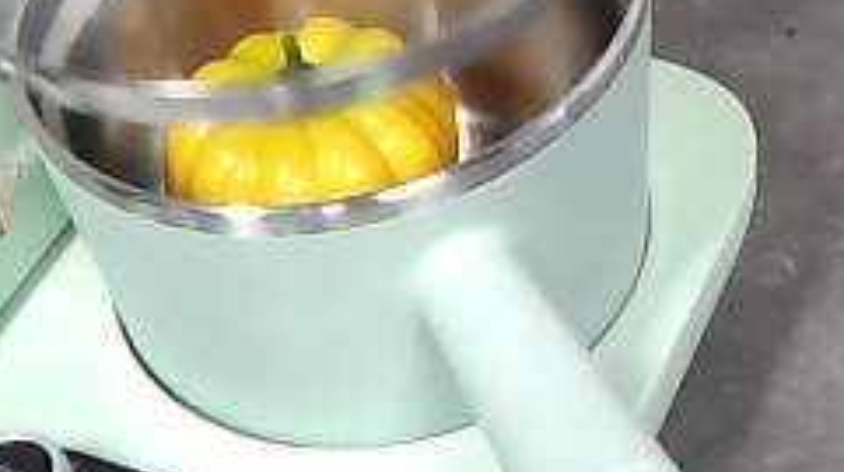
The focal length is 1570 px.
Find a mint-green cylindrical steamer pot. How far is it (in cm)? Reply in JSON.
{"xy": [414, 309], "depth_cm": 36.1}
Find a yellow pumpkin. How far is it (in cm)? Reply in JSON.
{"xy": [386, 141], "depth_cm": 39.1}
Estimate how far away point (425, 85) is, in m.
0.37
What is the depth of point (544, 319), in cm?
33.9
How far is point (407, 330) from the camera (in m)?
0.37
